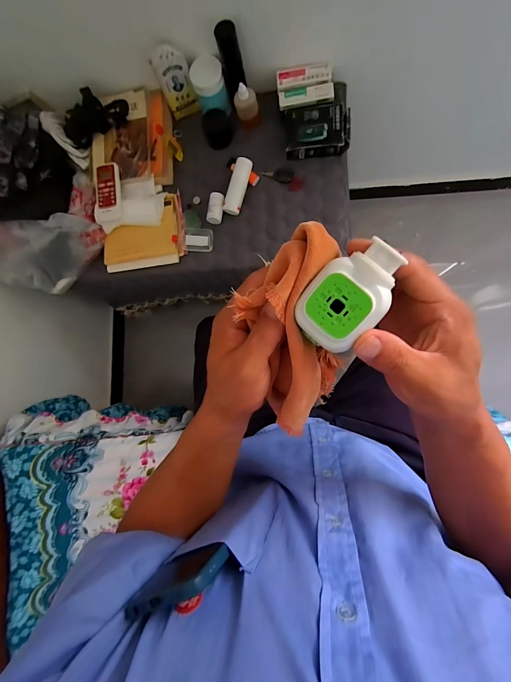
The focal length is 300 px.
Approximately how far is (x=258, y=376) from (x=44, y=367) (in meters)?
1.058

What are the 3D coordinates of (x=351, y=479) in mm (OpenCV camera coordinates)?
(106, 153, 333)

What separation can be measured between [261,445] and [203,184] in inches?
24.02

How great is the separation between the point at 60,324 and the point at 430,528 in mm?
1146

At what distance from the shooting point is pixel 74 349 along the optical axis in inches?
43.24

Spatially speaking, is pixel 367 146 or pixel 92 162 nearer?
pixel 92 162

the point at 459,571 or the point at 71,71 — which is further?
the point at 71,71

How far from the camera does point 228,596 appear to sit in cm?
21.8

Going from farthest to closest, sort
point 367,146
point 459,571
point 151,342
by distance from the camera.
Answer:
point 151,342 > point 367,146 > point 459,571

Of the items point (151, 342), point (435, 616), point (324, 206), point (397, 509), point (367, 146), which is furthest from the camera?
point (151, 342)

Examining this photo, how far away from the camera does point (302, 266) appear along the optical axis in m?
0.204

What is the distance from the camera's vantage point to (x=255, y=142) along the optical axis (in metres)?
0.707

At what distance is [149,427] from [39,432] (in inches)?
9.36

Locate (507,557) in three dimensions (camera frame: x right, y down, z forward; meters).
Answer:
(0.233, 0.200, 0.280)

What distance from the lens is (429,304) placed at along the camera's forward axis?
0.210 metres

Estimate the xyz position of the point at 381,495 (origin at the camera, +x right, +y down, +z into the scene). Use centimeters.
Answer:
(13.5, 16.5, 32.3)

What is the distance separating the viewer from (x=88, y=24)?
720mm

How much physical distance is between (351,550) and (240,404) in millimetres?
148

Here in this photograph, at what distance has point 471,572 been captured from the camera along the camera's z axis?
231mm

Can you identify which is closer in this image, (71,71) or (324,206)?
(324,206)

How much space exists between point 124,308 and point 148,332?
0.286 meters

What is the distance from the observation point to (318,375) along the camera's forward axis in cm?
24.8

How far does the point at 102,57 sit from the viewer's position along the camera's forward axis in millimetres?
775
